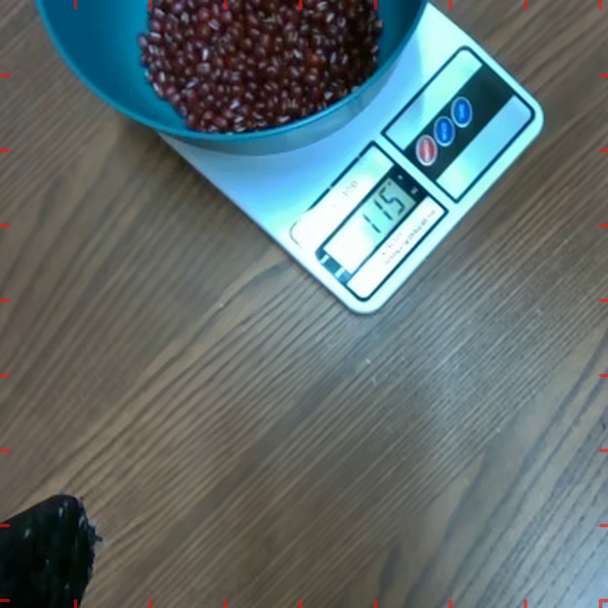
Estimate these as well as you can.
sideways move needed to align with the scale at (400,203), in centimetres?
1.4 to the right
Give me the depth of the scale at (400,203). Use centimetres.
31.2
